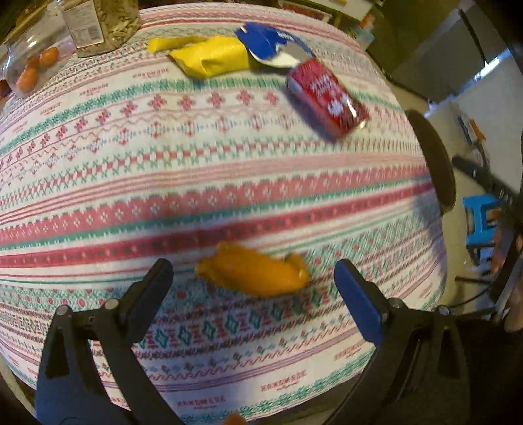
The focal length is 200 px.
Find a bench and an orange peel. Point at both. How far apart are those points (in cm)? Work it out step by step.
Bench: pixel (229, 157), depth ~ 15.6 cm
Orange peel: pixel (253, 274), depth ~ 11.7 cm
Offset across the image ~ 8.2 cm
Depth offset = 15.6 - 11.7 = 3.9 cm
Straight-line distance = sqrt(offset across the image**2 + depth offset**2) = sqrt(8.2**2 + 3.9**2) = 9.1 cm
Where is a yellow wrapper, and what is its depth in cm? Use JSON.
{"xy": [209, 56], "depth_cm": 15.5}
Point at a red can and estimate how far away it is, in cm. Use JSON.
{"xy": [327, 98], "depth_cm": 15.0}
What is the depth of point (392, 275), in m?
0.166
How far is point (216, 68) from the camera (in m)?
0.166
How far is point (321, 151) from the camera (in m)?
0.179
